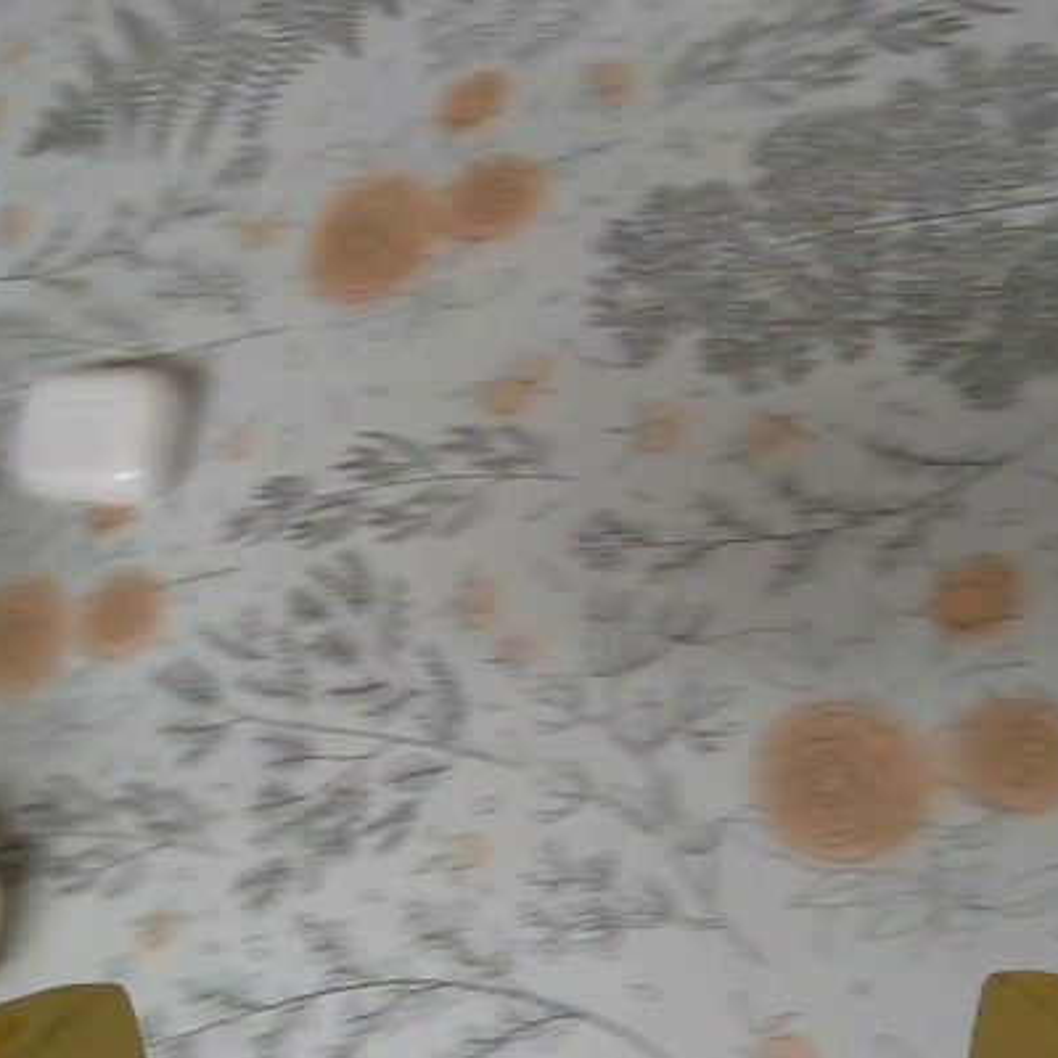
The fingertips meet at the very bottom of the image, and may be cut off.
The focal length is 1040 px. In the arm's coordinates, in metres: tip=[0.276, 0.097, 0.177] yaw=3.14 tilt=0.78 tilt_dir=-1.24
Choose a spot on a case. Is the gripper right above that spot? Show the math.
Case: pixel (101, 437)
Going straight down, the gripper lands at: (769, 969)
Error right in the picture ~ -0.187 m
Error up in the picture ~ 0.159 m
Picture right, in the arm's axes = (cos(yaw), sin(yaw)) = (cos(3.14), sin(3.14)) = (-1.000, 0.002)
Picture up, in the arm's axes = (-sin(yaw), cos(yaw)) = (-0.002, -1.000)
Move = error right * picture right + error up * picture up = -0.187 * (-1.000, 0.002) + 0.159 * (-0.002, -1.000) = (0.187, -0.159) m
Goal = tip + move = (0.276, 0.097) + (0.187, -0.159) = (0.463, -0.062) m
Distance to move = sqrt(0.187**2 + (-0.159)**2) = 0.245 m
Lined up (within 0.02 m)? 0.245 >= 0.02, so no
